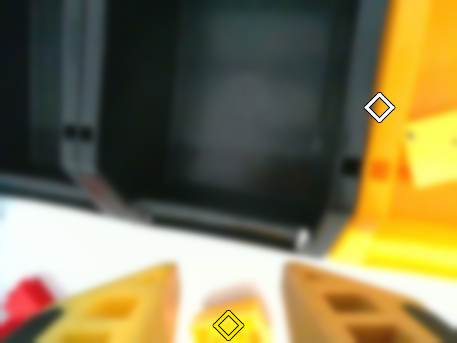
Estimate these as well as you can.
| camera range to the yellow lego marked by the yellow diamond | 18.6 centimeters |
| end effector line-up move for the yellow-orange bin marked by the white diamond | Right 5.2 centimeters; up 5.0 centimeters |
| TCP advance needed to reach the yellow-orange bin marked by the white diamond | 2.9 centimeters |
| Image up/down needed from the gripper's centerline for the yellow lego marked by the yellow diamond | Down |
